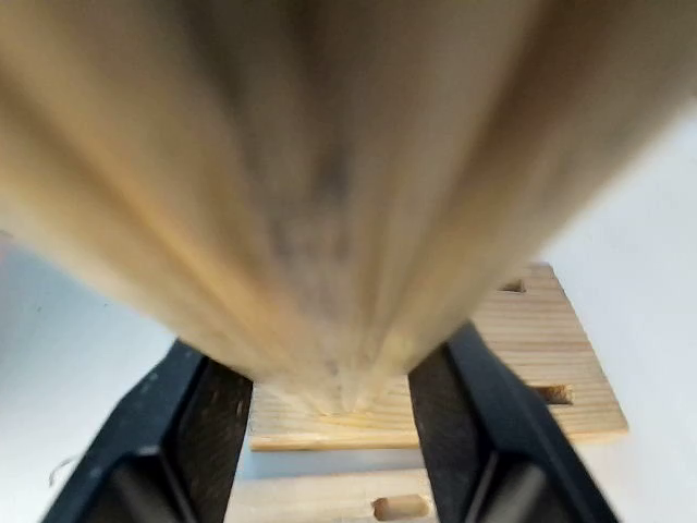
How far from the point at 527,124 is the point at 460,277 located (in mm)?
26

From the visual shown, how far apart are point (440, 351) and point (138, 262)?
0.058 m

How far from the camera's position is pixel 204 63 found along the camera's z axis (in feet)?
0.121

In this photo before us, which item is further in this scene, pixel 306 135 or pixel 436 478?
pixel 436 478

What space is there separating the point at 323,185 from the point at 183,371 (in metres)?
0.046

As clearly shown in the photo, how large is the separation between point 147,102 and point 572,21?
0.048 metres

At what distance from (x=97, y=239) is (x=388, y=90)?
0.048m

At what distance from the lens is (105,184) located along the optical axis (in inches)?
1.76

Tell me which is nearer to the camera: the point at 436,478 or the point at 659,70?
the point at 659,70

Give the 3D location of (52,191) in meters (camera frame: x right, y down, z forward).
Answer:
(-0.039, -0.012, 0.045)

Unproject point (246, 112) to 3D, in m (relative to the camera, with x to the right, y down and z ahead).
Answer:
(-0.011, -0.020, 0.039)

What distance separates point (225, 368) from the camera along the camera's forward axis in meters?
0.071

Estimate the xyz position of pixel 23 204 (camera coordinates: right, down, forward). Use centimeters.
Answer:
(-4.7, -1.1, 4.8)

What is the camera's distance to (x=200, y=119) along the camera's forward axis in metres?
0.040

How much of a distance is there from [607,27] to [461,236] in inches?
1.11

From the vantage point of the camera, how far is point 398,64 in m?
0.037

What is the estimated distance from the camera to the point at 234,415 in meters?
0.075

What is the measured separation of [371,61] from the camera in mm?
37

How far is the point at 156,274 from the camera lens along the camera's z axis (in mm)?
57

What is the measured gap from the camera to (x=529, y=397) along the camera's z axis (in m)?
0.060
